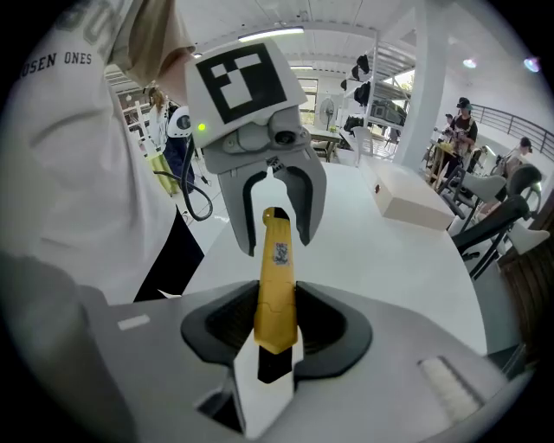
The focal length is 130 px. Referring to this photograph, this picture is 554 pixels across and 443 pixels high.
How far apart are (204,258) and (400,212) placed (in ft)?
1.375

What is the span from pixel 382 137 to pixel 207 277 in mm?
8091

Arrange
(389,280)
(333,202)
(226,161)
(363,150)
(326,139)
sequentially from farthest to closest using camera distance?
(326,139)
(363,150)
(333,202)
(389,280)
(226,161)

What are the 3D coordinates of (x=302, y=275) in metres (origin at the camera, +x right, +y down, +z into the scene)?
(0.032, 0.087, 0.183)

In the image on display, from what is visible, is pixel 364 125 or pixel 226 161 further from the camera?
pixel 364 125

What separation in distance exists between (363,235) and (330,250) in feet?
0.275

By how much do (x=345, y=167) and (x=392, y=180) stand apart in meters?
0.212

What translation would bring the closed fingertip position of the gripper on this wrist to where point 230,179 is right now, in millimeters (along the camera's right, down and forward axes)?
(-43, -91, 15)

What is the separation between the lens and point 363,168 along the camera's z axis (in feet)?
1.367

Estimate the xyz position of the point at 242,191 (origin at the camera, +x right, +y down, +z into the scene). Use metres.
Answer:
(-0.039, -0.026, 0.128)

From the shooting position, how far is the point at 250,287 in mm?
87

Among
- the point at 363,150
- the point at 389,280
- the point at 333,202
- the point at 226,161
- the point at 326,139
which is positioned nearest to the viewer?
the point at 226,161

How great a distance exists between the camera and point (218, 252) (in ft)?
0.668

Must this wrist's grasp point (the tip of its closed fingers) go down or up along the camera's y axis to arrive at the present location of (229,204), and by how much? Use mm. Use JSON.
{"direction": "up", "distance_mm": 66}

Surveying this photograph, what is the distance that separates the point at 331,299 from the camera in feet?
0.238

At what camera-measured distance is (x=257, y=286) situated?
0.308 feet

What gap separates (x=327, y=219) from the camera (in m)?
0.266

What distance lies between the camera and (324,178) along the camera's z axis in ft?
0.445

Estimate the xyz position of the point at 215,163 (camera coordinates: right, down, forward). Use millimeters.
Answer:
(-62, -50, 110)

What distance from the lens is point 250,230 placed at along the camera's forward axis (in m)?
0.146

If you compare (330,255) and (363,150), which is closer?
(330,255)

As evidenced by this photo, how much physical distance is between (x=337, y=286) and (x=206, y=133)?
23.5cm

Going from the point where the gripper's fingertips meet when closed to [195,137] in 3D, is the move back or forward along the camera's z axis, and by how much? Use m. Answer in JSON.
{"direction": "back", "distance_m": 0.024}

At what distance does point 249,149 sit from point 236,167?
23mm

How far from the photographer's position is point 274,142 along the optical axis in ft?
0.346

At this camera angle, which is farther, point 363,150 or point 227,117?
point 363,150

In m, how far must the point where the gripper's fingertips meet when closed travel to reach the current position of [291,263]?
0.021
